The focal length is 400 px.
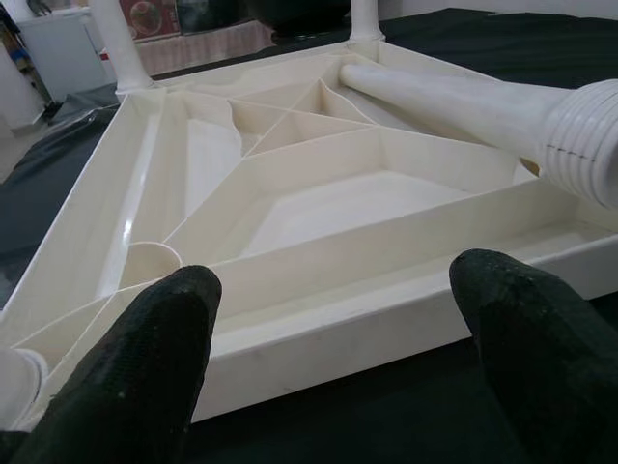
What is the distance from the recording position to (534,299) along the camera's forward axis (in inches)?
2.78

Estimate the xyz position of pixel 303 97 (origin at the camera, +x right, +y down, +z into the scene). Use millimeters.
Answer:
(-10, -133, 389)

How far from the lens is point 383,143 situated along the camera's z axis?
29.1 centimetres

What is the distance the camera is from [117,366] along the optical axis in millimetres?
61

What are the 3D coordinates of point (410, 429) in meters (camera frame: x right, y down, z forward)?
(0.035, 0.072, 0.145)

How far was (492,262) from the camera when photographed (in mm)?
86

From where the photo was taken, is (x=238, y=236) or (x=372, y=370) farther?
(x=238, y=236)

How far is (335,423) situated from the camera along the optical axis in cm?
15.0

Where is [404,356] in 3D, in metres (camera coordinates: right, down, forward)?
(0.037, 0.051, 0.164)

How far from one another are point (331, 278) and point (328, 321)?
4.9 cm

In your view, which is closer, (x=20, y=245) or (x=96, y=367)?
(x=96, y=367)

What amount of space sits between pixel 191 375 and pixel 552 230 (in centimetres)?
20.1

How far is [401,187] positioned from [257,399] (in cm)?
17.9

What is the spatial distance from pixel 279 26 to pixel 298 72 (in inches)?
25.08

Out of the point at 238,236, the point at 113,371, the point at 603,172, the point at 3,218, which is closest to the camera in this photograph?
the point at 113,371

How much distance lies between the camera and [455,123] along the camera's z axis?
266 mm

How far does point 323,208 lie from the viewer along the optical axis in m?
0.27

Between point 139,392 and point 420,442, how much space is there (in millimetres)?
115

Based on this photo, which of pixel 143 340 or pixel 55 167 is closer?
pixel 143 340

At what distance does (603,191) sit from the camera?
15.5 centimetres

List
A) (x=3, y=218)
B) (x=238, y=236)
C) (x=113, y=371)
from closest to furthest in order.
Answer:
(x=113, y=371) < (x=238, y=236) < (x=3, y=218)

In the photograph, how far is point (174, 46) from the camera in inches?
49.19

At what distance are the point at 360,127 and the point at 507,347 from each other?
24.8 cm
